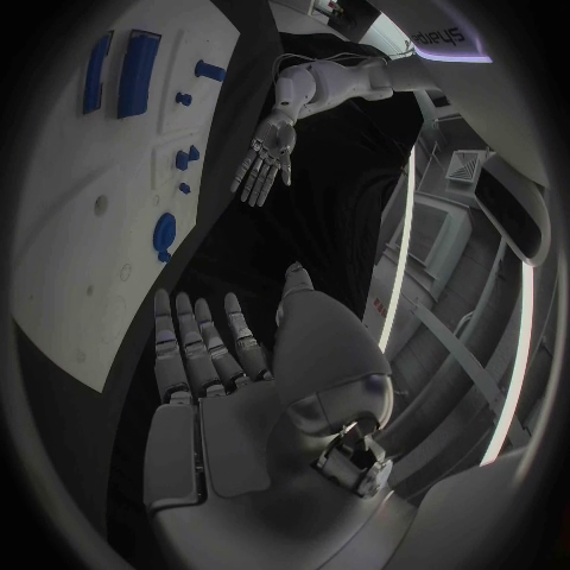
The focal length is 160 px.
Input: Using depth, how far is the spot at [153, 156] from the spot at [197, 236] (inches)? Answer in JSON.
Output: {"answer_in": 12.6}
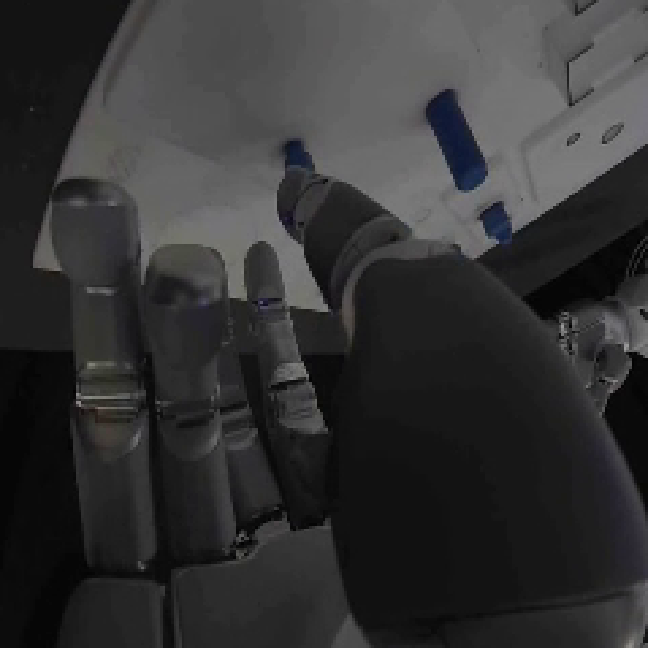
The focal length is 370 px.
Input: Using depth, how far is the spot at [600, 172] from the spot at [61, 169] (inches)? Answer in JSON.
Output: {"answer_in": 17.1}
